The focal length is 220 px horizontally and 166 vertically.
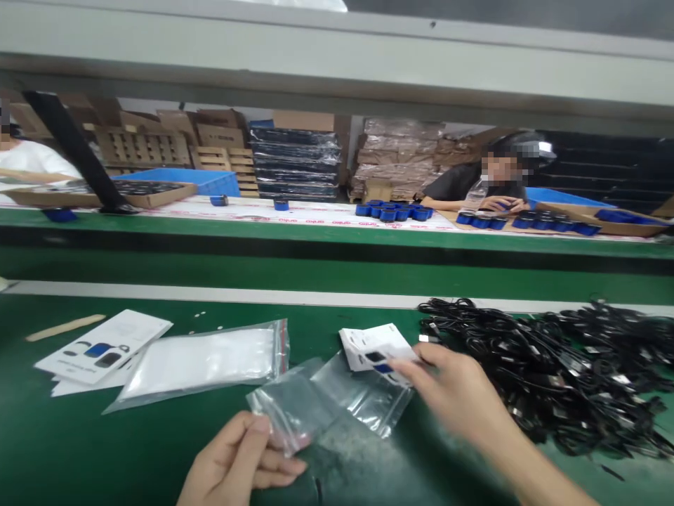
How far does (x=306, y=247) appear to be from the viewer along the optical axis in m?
0.65

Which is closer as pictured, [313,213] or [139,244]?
[139,244]

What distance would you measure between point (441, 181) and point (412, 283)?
75.3 centimetres

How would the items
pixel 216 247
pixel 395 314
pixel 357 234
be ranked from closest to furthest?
1. pixel 395 314
2. pixel 216 247
3. pixel 357 234

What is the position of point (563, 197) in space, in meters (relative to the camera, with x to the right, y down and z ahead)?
(1.457, -0.474, 1.331)

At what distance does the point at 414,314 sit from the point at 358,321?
0.10 meters

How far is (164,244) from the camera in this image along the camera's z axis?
0.66 meters

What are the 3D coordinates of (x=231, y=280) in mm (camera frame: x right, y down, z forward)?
(-301, 106, 650)

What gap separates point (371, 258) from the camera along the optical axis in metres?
0.66

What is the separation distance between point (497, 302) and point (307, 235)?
21.19 inches

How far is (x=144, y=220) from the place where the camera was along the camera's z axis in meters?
0.76

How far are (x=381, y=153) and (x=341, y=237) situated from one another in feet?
9.92

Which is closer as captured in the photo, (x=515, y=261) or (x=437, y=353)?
(x=437, y=353)

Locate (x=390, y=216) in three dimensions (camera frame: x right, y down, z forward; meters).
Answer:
(0.203, -0.183, 0.826)

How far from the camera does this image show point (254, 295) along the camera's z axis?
1.325ft

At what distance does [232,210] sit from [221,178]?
28.69 inches

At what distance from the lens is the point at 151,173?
139.8 centimetres

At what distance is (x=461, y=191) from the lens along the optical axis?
1.08 m

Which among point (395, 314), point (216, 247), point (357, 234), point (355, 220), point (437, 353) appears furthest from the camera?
point (355, 220)

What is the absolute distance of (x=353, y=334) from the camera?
1.102 ft

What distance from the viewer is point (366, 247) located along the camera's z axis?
651 mm

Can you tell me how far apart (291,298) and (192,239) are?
1.495 ft

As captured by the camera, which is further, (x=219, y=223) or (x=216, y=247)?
(x=219, y=223)
